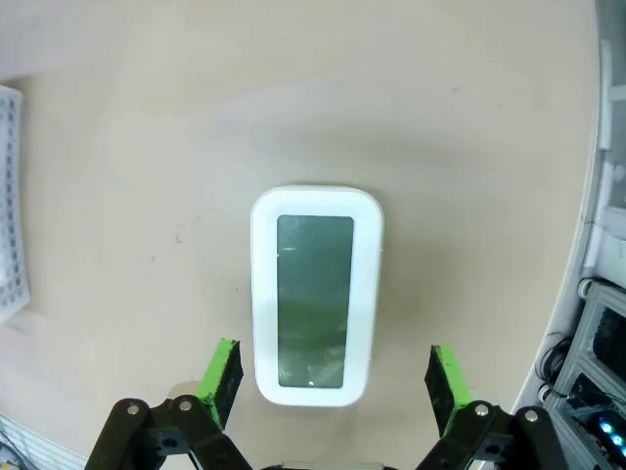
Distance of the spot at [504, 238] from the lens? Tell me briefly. Looking through the camera, the spot at [504, 238] is about 9.1 in away.
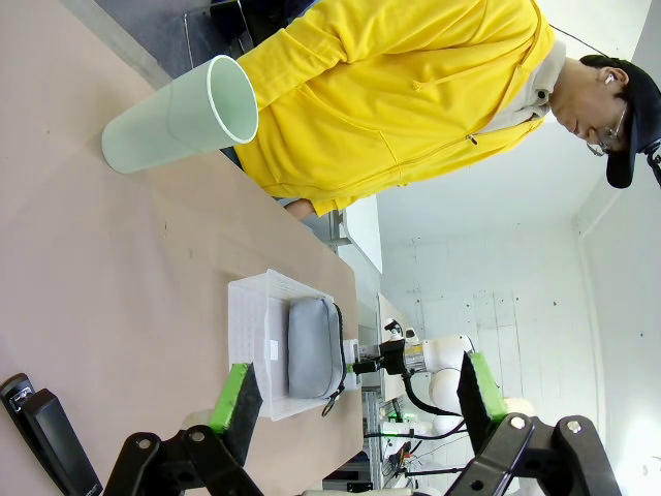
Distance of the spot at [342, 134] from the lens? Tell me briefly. Looking through the camera, the spot at [342, 134] is about 26.0 in away.
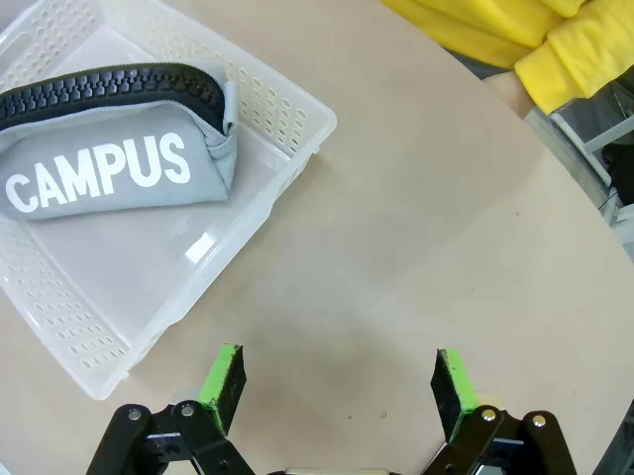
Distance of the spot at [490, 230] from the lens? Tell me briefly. Looking through the camera, the spot at [490, 230] is about 11.4 in away.
